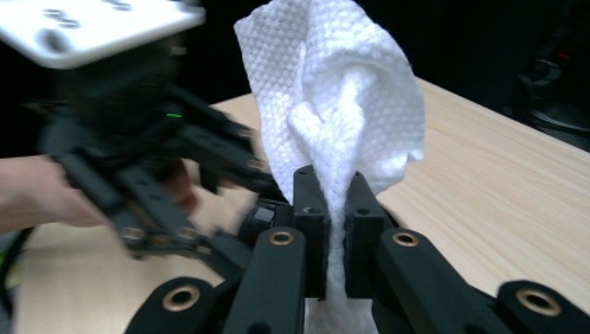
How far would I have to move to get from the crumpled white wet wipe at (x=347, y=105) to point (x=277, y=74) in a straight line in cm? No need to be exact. 5 centimeters
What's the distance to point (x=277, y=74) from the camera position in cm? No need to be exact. 13 centimeters
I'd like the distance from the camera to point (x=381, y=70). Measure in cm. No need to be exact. 10 centimeters
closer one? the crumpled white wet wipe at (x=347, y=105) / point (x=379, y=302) point (x=379, y=302)
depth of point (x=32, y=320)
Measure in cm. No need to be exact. 23 centimeters
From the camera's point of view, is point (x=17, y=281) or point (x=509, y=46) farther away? point (x=509, y=46)
